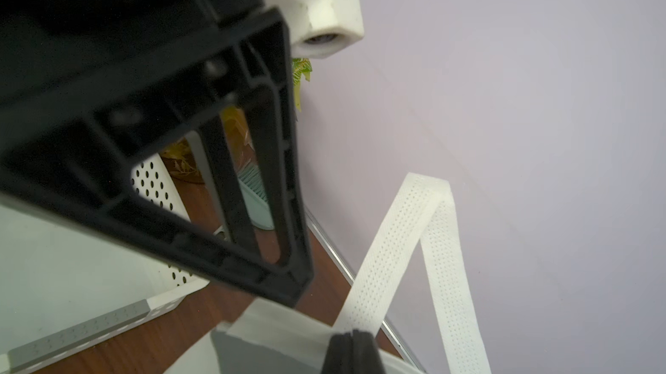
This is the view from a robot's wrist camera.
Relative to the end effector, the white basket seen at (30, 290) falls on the left.
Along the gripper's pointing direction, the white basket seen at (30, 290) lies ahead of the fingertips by 14.3 centimetres.
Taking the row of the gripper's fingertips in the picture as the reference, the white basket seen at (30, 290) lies above it.
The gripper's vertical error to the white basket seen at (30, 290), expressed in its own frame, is 12.1 centimetres down.
